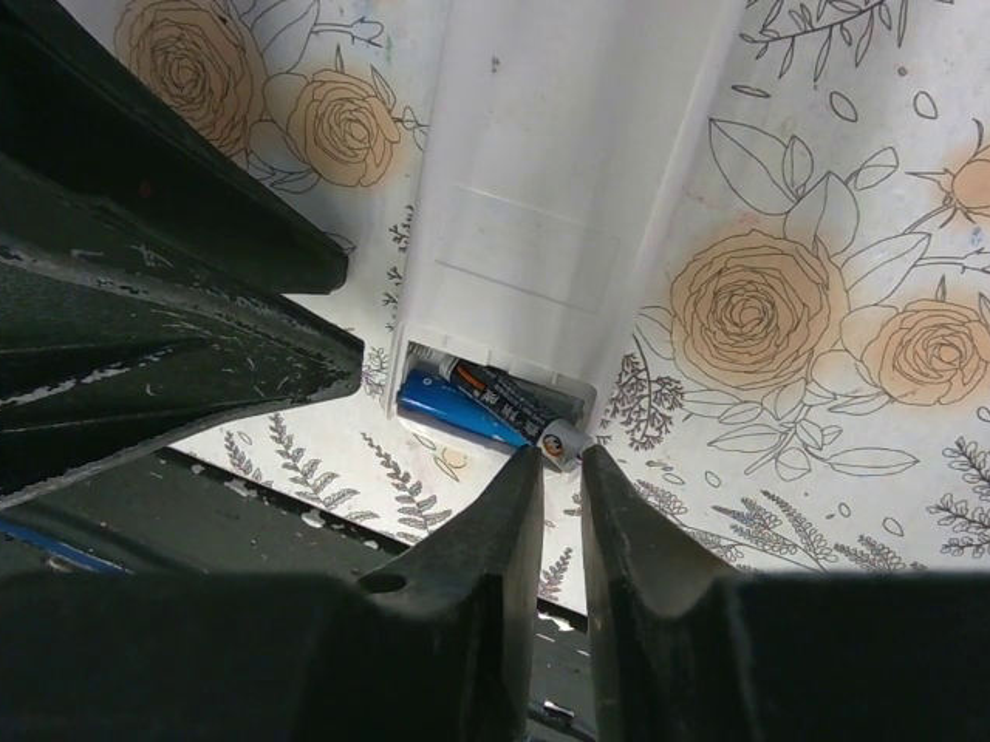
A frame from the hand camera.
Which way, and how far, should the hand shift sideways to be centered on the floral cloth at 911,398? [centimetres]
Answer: right: 8.3
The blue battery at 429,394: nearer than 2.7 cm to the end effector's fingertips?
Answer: No.
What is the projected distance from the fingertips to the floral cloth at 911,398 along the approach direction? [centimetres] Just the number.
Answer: 1.6
